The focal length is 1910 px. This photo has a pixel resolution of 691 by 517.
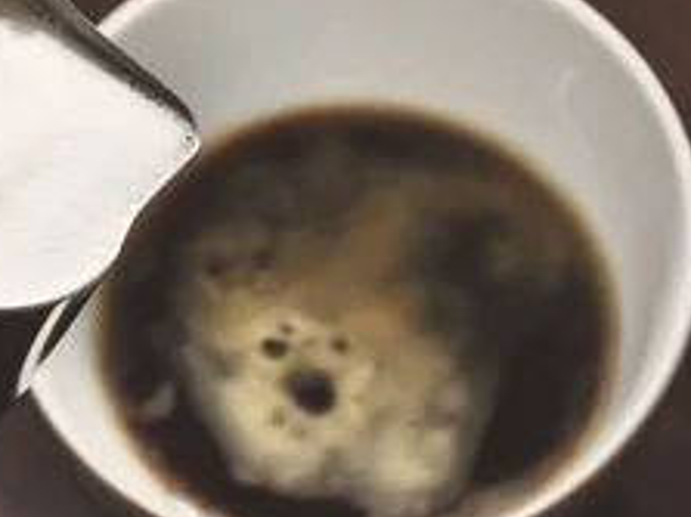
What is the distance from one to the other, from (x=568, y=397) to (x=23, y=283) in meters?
0.19

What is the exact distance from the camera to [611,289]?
49 centimetres

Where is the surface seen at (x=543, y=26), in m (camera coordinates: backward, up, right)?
(-0.47, 0.06, 0.05)

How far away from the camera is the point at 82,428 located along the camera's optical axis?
435 millimetres

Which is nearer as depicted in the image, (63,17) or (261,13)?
(63,17)

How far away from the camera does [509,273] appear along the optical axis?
0.50m

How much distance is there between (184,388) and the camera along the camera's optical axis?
49 centimetres

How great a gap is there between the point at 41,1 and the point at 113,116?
28mm

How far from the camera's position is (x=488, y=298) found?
19.5 inches

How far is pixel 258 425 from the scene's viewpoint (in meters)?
0.48

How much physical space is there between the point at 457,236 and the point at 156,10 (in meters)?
0.10

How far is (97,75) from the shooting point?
0.35 meters

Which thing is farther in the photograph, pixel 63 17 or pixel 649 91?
pixel 649 91

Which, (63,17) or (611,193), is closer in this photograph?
(63,17)

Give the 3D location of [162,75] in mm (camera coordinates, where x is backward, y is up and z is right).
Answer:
(-488, 47, -47)

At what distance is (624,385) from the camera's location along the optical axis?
45 centimetres

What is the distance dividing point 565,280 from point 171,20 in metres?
0.12

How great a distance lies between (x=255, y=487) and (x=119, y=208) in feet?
0.49

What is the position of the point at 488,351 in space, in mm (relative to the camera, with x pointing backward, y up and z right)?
(-486, -23, 35)

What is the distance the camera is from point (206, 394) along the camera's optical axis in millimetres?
486

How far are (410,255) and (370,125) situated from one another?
0.14 ft
